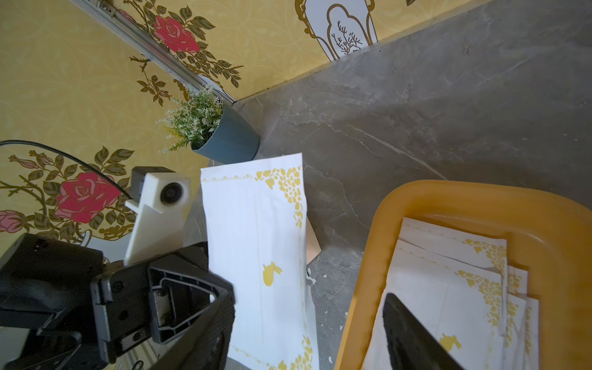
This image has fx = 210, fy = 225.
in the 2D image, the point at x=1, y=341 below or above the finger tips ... Below.
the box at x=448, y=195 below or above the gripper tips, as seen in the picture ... Above.
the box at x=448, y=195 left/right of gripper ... Right.
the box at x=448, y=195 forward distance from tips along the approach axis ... 0.125 meters.
